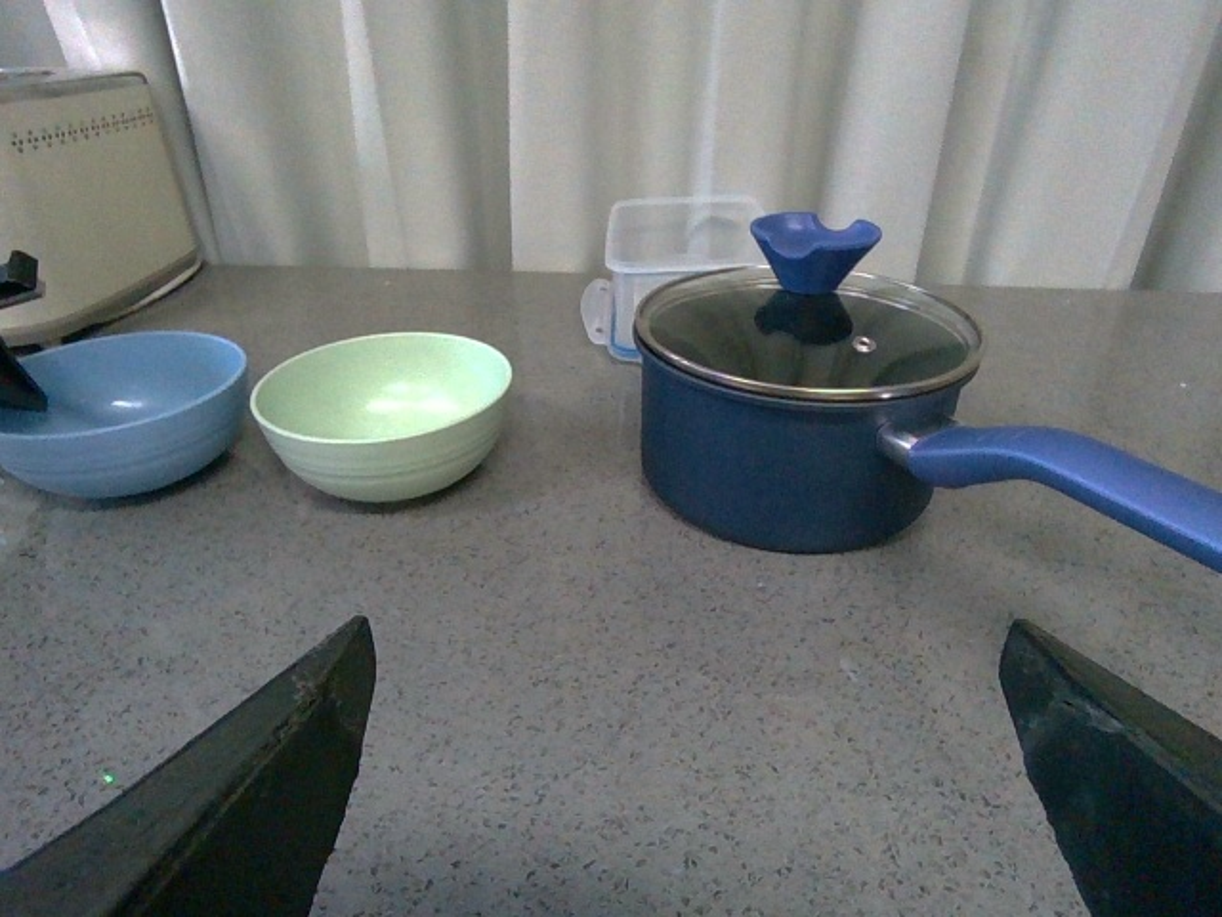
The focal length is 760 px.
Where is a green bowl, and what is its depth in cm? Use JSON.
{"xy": [379, 419], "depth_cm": 45.0}
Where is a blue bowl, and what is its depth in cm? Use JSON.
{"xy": [146, 402], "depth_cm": 45.9}
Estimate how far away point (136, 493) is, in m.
0.388
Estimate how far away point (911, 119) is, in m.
0.643
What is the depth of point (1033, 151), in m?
0.662
